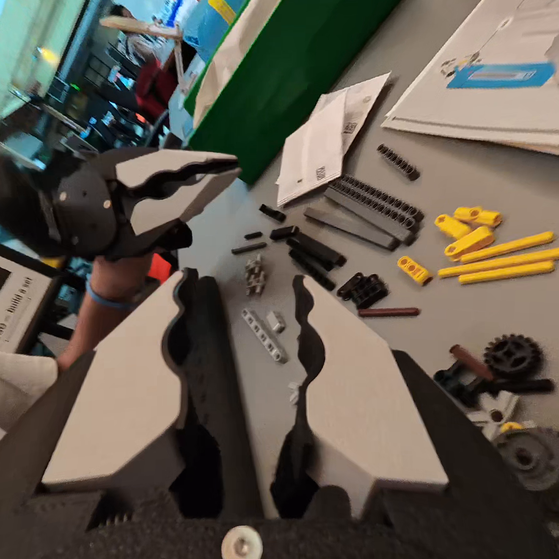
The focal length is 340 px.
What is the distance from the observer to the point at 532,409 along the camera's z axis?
0.152m

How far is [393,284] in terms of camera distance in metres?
0.236

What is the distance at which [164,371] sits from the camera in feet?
0.266

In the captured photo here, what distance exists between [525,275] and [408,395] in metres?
0.138

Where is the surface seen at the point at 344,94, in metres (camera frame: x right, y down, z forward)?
(0.059, -0.176, 0.364)

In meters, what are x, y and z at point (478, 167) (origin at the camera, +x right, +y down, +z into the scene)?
(0.121, -0.066, 0.234)

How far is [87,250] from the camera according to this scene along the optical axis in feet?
0.913

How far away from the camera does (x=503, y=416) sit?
15.3cm

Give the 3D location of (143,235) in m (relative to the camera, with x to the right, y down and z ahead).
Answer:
(-0.116, -0.034, 0.280)

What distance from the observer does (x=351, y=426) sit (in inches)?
2.79

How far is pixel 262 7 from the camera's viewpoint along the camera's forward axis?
15.06 inches

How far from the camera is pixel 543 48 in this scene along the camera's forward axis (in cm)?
23.8

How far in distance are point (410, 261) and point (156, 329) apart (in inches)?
6.90

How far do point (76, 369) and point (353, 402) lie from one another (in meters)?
0.069

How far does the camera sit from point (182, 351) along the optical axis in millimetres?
100
